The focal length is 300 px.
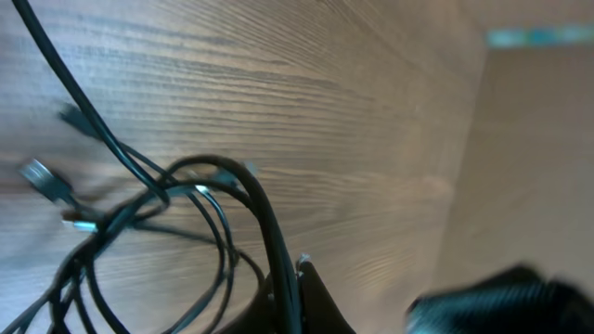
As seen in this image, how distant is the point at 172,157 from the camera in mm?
267

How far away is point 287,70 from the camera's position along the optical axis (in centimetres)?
33.8

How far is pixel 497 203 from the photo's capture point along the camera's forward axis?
0.772 meters

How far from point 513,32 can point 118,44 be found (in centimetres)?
87.6

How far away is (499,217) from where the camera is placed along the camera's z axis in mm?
767

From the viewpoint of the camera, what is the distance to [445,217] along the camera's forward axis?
0.838 m

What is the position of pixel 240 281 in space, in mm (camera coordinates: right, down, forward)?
(-67, 135, 355)

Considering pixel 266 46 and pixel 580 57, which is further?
pixel 580 57

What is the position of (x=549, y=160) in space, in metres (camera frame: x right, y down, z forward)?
(0.594, -0.018, 0.703)

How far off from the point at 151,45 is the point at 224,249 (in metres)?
0.210

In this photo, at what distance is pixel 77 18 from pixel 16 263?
0.174 metres

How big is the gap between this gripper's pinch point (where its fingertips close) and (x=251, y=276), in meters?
0.294

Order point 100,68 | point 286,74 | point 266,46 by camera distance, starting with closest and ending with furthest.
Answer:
point 100,68 → point 266,46 → point 286,74

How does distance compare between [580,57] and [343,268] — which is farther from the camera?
[580,57]

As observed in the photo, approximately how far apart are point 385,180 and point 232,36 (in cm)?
37.7

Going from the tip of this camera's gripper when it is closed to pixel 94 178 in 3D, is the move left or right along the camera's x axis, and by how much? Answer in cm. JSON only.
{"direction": "left", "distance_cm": 15.5}

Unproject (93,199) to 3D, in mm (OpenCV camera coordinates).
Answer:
(-158, 25, 231)

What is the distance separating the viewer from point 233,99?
0.980ft

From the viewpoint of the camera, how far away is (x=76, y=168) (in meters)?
0.219

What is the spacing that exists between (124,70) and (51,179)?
0.094m

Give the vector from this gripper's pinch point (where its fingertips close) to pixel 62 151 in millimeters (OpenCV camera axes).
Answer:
(-166, -45, 117)

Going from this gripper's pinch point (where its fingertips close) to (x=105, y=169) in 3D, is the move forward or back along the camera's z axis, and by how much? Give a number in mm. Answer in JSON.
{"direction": "forward", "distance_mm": 137}

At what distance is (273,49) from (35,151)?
0.732 feet

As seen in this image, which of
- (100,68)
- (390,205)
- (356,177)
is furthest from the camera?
(390,205)

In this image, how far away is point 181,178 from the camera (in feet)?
0.911

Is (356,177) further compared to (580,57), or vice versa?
(580,57)

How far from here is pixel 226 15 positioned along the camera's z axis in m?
0.275
